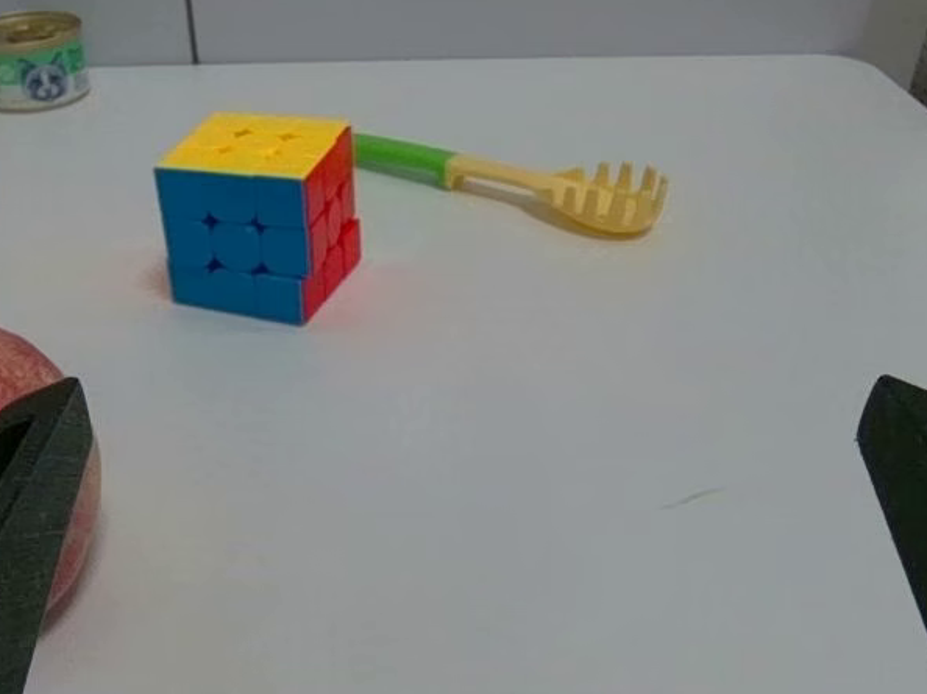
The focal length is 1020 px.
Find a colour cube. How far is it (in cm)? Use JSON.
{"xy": [255, 180], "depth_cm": 34.0}
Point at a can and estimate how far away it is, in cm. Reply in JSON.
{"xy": [25, 47], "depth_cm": 52.9}
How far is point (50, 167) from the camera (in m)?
0.495
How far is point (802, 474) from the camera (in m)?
0.295
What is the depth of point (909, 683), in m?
0.234
